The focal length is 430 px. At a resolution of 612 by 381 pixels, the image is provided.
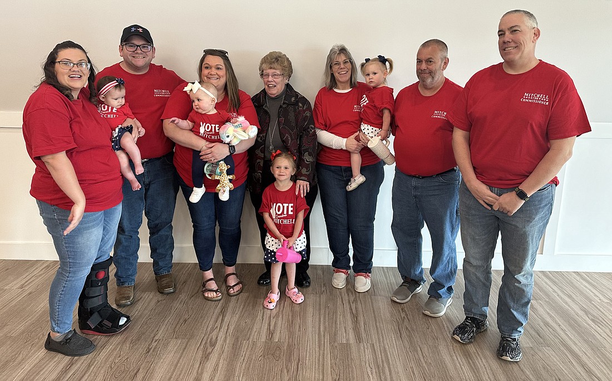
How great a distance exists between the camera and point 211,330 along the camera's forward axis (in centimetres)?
241

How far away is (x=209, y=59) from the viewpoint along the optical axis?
2500mm

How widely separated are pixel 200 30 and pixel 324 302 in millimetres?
2010

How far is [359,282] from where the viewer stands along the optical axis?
2.88 meters

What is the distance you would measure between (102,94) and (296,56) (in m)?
1.31

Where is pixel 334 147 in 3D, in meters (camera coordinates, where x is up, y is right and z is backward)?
(0.27, 0.18, -2.67)

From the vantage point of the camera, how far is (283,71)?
2607 mm

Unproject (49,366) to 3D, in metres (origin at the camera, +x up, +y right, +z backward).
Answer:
(-0.87, -1.27, -2.11)

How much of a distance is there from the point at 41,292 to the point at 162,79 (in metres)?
1.62

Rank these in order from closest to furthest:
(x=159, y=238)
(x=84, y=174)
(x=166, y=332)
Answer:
1. (x=84, y=174)
2. (x=166, y=332)
3. (x=159, y=238)

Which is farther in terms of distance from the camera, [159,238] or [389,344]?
[159,238]

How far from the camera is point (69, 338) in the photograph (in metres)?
2.21

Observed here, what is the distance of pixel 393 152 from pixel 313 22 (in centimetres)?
107

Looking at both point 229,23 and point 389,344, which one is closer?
point 389,344

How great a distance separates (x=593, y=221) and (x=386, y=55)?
1.98 meters

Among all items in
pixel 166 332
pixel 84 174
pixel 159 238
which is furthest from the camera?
pixel 159 238

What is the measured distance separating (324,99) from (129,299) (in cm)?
176

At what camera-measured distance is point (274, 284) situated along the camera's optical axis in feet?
8.88

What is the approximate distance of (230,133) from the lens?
7.90ft

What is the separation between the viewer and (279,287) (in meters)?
2.93

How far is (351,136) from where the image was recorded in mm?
2645

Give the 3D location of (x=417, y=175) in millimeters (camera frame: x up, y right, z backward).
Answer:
(89, 646, -2479)

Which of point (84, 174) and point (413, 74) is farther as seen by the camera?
point (413, 74)
